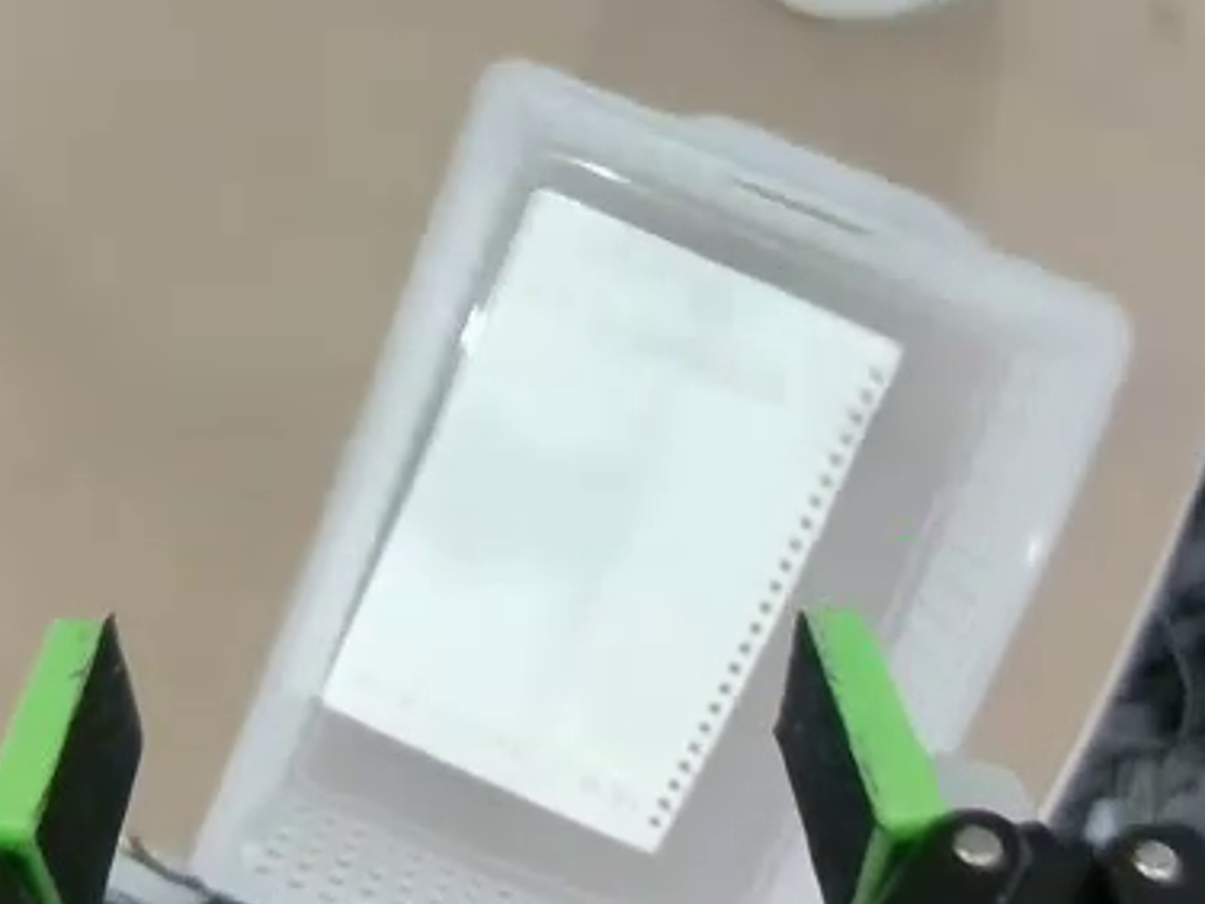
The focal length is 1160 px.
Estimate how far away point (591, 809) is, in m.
0.41
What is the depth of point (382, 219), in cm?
42.1
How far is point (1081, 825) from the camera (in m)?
1.25
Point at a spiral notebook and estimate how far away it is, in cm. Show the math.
Location: (645, 437)
Endpoints: (483, 781), (718, 265)
Apparent size = √((718 - 483)² + (781 - 265)²) = 567 px
True size ≈ 21.2 cm
Distance = focal length · true size / apparent size = 1160 · 21.2 / 567 = 43.4 cm
